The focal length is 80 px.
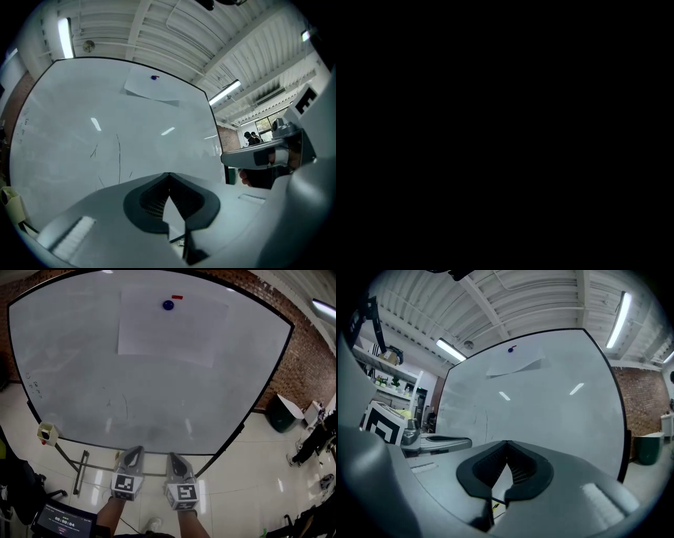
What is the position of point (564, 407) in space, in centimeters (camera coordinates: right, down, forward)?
(19.8, 2.0, 23.3)

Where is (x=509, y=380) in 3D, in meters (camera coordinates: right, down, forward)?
(0.013, -0.099, 0.353)

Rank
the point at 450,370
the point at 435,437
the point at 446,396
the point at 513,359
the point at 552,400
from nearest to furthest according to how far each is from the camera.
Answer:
the point at 435,437 → the point at 552,400 → the point at 513,359 → the point at 446,396 → the point at 450,370

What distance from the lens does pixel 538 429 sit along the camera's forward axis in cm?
25.1

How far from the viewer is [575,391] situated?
22.7 cm

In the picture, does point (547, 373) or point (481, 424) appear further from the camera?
point (481, 424)

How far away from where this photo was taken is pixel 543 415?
25.6cm

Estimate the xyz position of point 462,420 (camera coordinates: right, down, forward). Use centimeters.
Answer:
(-25.3, 10.4, 41.6)

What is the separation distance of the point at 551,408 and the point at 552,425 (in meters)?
0.057

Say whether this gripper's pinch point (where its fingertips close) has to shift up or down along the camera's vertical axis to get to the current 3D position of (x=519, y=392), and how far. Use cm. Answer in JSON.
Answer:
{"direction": "up", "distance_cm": 9.3}

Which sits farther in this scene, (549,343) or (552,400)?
(549,343)

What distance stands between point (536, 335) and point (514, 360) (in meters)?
0.224

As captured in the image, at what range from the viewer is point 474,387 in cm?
43.7

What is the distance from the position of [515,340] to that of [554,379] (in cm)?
35.5

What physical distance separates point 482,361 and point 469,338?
5.375 feet

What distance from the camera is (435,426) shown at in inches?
22.41

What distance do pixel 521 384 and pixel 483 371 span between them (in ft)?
0.833

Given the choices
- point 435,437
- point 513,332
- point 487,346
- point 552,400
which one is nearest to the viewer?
point 435,437

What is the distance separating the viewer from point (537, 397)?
0.281 metres

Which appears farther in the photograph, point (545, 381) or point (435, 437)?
point (545, 381)

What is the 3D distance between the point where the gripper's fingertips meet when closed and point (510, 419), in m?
0.197

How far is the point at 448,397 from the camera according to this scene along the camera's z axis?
549 mm

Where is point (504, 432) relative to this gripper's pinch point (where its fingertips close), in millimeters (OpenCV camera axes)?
(0, 65, 192)

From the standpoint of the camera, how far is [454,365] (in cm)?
221.1

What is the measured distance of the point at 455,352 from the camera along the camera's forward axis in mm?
1283

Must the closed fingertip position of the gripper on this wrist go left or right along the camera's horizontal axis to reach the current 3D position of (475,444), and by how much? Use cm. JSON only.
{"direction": "left", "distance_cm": 14.0}

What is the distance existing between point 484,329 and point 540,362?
5.552 feet
